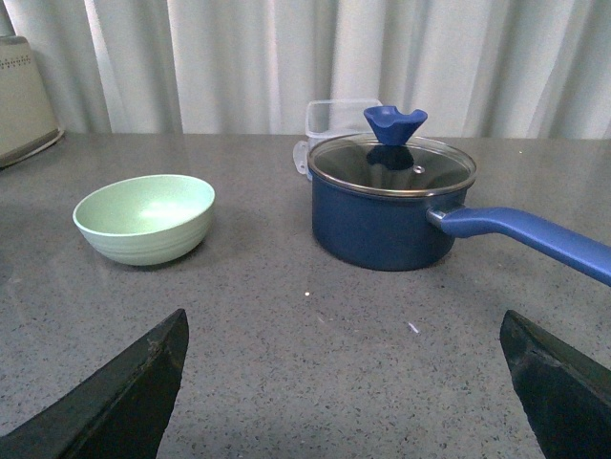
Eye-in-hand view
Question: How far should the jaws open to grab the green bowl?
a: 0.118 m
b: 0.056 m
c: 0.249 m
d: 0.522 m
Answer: a: 0.118 m

